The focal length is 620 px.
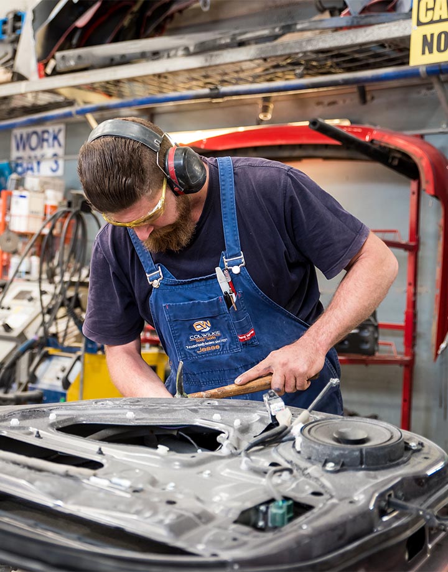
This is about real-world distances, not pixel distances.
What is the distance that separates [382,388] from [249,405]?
2.40m

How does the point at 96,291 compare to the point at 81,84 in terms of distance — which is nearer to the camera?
the point at 96,291

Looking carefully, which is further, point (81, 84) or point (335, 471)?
point (81, 84)

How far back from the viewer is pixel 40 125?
5.12 meters

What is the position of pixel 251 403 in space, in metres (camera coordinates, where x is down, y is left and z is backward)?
(0.25, -0.06, -1.34)

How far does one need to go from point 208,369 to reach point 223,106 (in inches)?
110

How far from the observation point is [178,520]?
775mm

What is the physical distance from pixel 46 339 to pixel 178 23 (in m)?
2.29

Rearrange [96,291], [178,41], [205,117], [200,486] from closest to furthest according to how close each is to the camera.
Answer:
[200,486] → [96,291] → [178,41] → [205,117]

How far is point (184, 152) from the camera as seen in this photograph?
1.48 metres

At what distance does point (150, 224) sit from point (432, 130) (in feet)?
7.30

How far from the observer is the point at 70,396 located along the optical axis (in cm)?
351

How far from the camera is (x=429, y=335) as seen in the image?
3361mm

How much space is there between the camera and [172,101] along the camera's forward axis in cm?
357

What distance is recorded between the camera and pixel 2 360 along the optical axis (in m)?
3.85

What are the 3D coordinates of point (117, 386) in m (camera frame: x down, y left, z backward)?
(0.30, 0.31, -1.83)

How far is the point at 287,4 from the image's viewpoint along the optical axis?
370 centimetres

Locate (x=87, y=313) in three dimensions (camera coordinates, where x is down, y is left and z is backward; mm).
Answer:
(81, 408, -1860)

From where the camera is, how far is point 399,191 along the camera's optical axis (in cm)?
344

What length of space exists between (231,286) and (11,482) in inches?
33.2

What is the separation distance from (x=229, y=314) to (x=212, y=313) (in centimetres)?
5

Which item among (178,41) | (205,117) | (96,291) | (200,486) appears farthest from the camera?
(205,117)

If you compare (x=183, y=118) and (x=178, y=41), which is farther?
(x=183, y=118)
